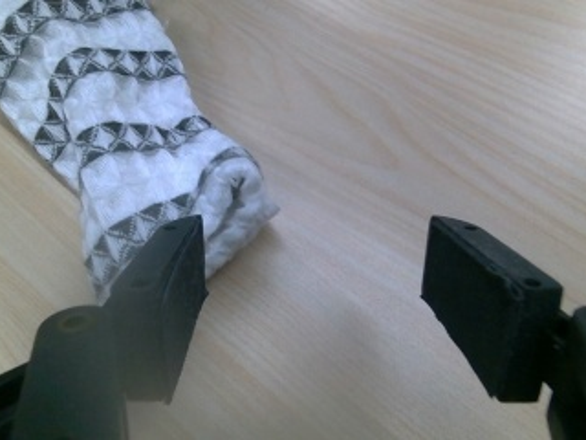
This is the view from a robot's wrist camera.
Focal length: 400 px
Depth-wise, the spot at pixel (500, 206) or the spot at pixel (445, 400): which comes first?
The spot at pixel (445, 400).
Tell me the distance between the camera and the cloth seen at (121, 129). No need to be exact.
14 centimetres.
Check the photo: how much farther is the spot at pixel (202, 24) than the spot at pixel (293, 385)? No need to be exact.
6 centimetres.
